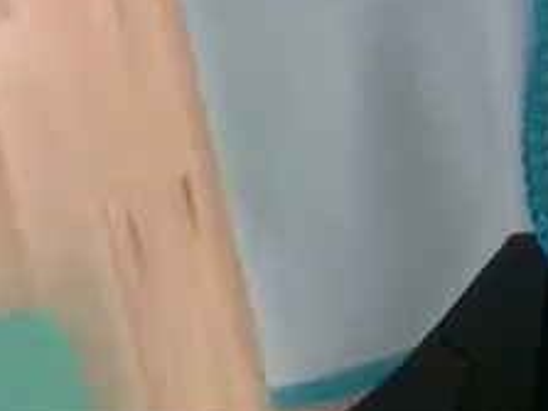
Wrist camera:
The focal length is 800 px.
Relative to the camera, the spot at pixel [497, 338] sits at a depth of 2.8 in.
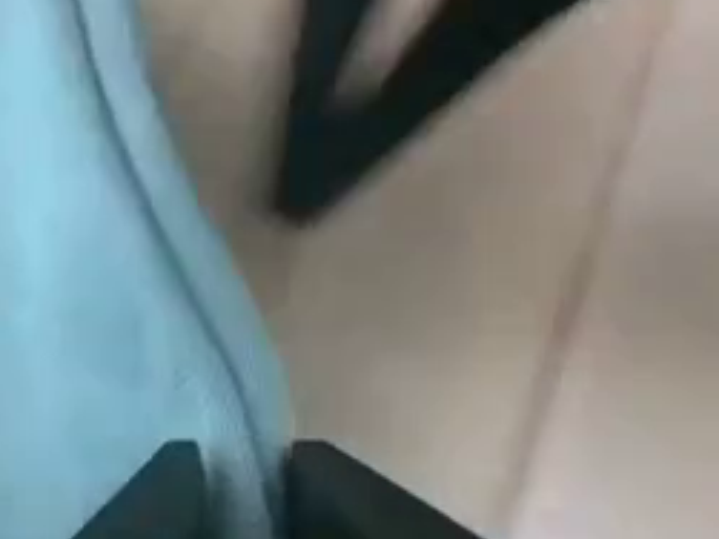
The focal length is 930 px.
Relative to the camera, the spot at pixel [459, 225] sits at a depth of 6.1 in.
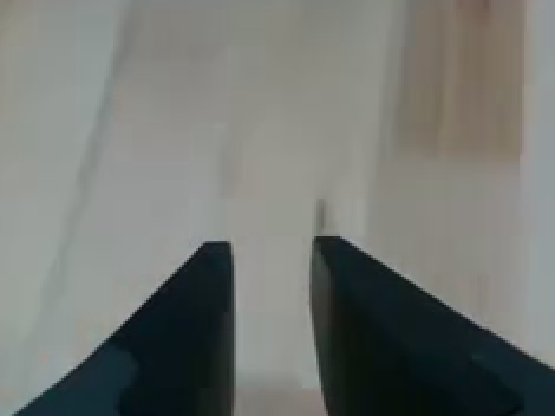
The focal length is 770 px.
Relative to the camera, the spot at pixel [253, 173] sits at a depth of 9.4 in.
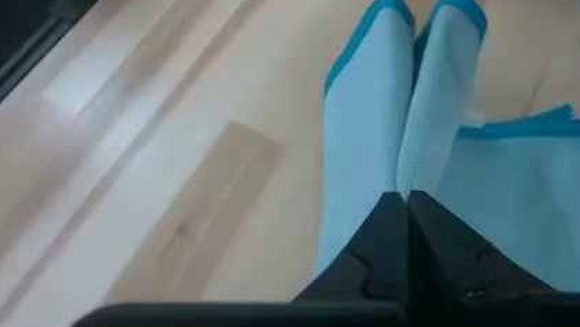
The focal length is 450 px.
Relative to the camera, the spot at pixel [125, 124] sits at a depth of 10.2 in.
